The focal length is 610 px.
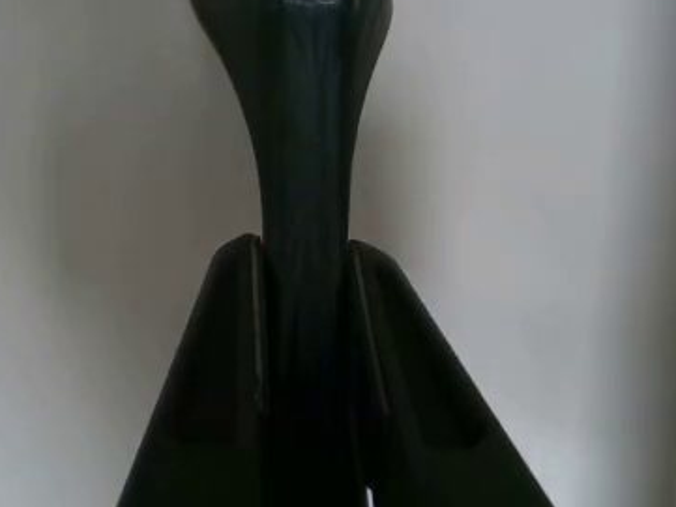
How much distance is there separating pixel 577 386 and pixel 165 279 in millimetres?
131

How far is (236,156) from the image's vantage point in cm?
17.5

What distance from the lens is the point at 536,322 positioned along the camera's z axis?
0.20 m

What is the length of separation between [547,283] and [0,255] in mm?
165

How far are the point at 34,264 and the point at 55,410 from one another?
44mm

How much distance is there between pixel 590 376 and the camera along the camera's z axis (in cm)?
19.9

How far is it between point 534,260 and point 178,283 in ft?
0.35

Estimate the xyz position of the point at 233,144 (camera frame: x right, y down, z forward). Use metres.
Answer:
(-0.031, -0.031, 0.175)

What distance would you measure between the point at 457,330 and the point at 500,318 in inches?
0.54

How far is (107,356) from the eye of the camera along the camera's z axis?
0.578 ft

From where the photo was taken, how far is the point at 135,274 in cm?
17.7

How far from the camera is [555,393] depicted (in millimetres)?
197

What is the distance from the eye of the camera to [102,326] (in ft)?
0.58

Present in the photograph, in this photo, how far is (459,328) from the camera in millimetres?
192

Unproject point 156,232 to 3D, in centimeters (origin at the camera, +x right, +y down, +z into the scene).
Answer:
(-5.4, -0.6, 17.7)

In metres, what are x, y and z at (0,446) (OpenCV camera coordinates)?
(-0.101, 0.058, 0.170)

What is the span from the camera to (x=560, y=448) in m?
0.20
